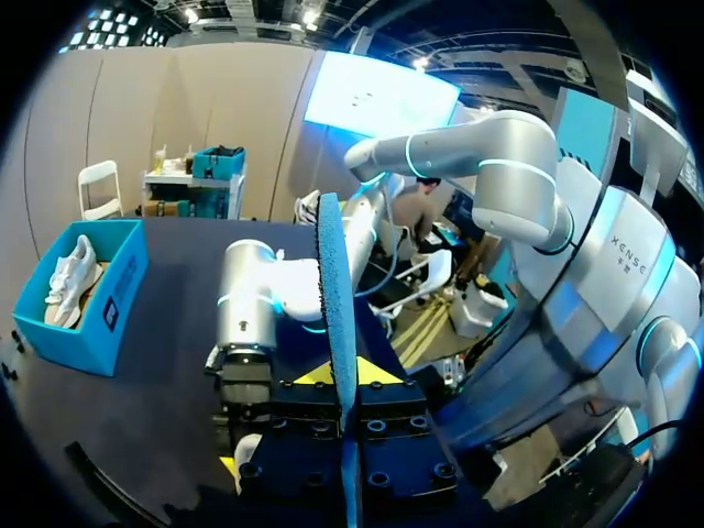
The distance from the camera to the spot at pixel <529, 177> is 20.2cm.
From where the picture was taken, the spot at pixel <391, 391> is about 8.0cm away.
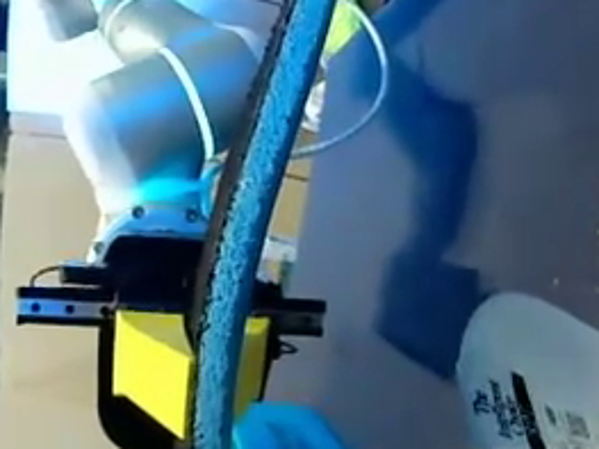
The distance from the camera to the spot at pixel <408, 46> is 62.1cm.
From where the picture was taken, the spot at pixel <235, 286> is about 7.4cm away.
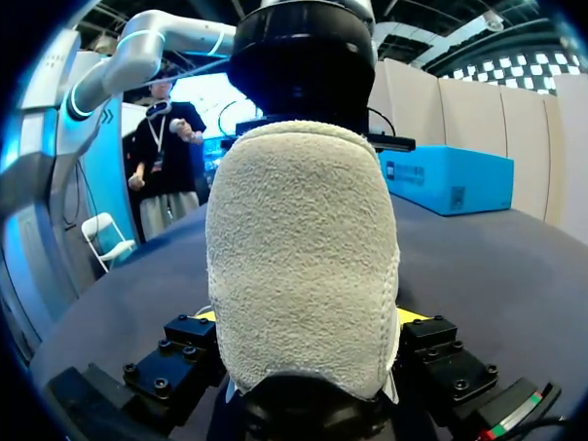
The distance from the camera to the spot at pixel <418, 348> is 5.6cm.
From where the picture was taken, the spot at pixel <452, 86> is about 136.6cm away.
